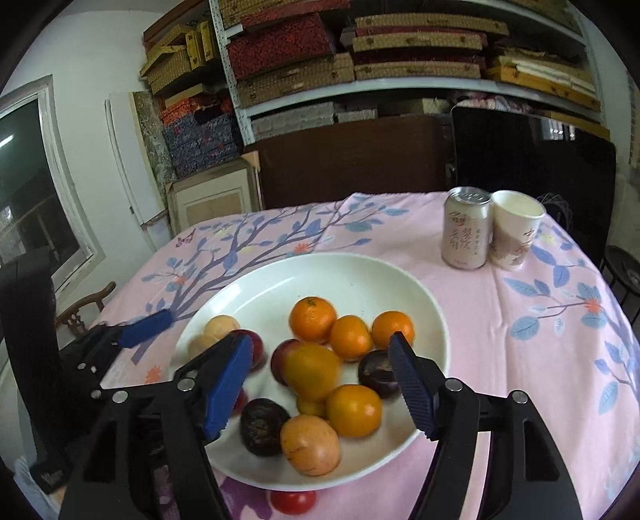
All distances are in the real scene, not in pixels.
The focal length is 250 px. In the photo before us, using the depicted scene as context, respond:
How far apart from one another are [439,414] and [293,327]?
0.169 meters

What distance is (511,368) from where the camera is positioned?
0.157 m

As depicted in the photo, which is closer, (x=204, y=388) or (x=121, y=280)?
(x=204, y=388)

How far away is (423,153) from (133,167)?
1.502 metres

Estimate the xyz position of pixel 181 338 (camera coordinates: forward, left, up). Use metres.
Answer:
(0.227, 0.150, -0.070)

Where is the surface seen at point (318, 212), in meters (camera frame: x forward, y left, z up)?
(0.471, 0.006, 0.118)

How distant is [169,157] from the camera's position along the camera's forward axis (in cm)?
123.5

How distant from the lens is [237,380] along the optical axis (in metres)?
0.089

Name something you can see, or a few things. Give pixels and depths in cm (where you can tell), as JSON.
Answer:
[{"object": "paper cup", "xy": [516, 228], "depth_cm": 21.2}, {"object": "pink drink can", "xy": [466, 228], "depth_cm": 24.5}, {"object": "red fruit", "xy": [294, 500]}, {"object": "orange-yellow fruit", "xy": [314, 372], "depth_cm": 14.7}, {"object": "white plate", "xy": [340, 268], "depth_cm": 29.4}]

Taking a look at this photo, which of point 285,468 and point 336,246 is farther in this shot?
point 336,246

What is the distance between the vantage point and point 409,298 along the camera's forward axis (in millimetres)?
229

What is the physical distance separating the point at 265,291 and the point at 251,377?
116 mm

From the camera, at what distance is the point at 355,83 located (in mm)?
785

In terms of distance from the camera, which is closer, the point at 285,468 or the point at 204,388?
the point at 204,388

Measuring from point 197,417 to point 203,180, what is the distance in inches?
53.10

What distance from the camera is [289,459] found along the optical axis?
11.7cm

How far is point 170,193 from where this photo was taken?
1.218 metres

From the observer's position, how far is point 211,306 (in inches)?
10.61
